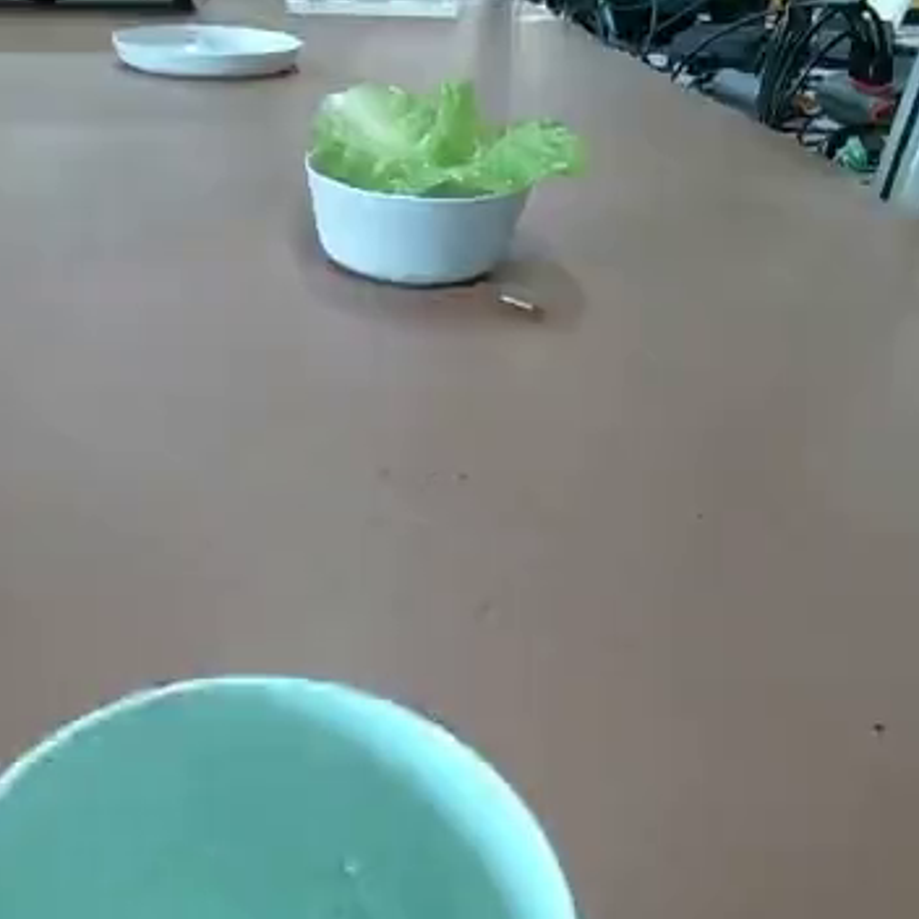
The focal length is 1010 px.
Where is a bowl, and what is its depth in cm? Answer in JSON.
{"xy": [408, 241], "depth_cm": 49.3}
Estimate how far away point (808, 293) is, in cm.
53.3
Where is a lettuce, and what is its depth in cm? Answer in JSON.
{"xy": [392, 139], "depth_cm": 54.4}
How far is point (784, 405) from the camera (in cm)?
42.1
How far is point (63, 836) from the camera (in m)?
0.138
